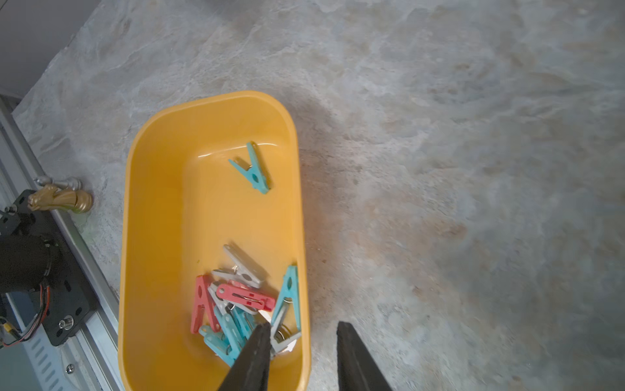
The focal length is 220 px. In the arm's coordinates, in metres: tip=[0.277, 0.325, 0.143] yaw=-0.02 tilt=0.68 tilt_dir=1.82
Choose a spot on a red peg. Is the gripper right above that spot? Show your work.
Red peg: pixel (252, 299)
Going straight down, the gripper lands at: (331, 288)
Offset right in the image ≈ -0.073 m
Offset up in the image ≈ -0.009 m
Image right, in the arm's axes = (cos(yaw), sin(yaw)) = (cos(-0.02), sin(-0.02)) = (1.000, -0.020)
Image up, in the arm's axes = (-sin(yaw), cos(yaw)) = (0.020, 1.000)
Move = offset right * image right + offset up * image up = -0.073 * (1.000, -0.020) + (-0.009) * (0.020, 1.000) = (-0.073, -0.008) m
Target = tip + move = (0.277, 0.325) + (-0.073, -0.008) = (0.204, 0.317) m
Length of the move = sqrt((-0.073)^2 + (-0.008)^2) = 0.073 m
Lined up (within 0.02 m)? 0.073 >= 0.02, so no
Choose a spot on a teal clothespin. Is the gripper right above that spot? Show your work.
Teal clothespin: pixel (252, 174)
Going straight down, the gripper lands at: (331, 288)
Offset right in the image ≈ -0.080 m
Offset up in the image ≈ 0.108 m
Image right, in the arm's axes = (cos(yaw), sin(yaw)) = (cos(-0.02), sin(-0.02)) = (1.000, -0.020)
Image up, in the arm's axes = (-sin(yaw), cos(yaw)) = (0.020, 1.000)
Move = offset right * image right + offset up * image up = -0.080 * (1.000, -0.020) + 0.108 * (0.020, 1.000) = (-0.078, 0.110) m
Target = tip + move = (0.277, 0.325) + (-0.078, 0.110) = (0.199, 0.435) m
Length of the move = sqrt((-0.078)^2 + 0.110^2) = 0.135 m
Lined up (within 0.02 m)? 0.135 >= 0.02, so no
